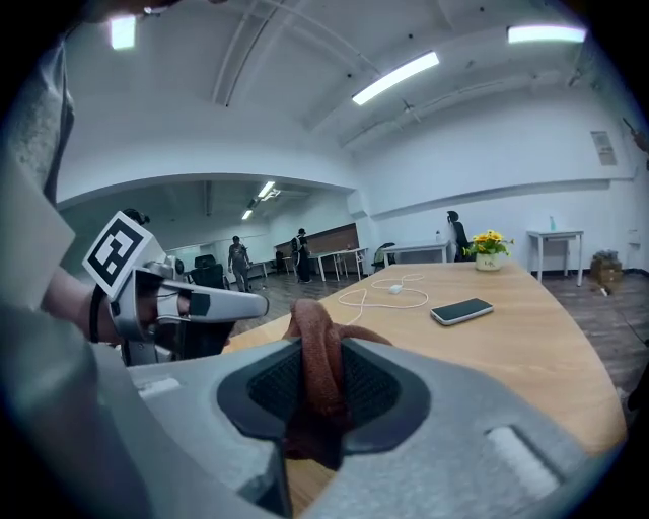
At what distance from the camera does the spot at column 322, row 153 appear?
2.63 m.
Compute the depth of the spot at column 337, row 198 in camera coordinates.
4.00 m.
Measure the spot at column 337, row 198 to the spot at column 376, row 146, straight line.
1.65 m.
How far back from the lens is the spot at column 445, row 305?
0.37 m.
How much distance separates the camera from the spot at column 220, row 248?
5.42 m.
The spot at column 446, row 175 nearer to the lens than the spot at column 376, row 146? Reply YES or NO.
YES.
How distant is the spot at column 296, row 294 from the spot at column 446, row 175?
3.79 m.
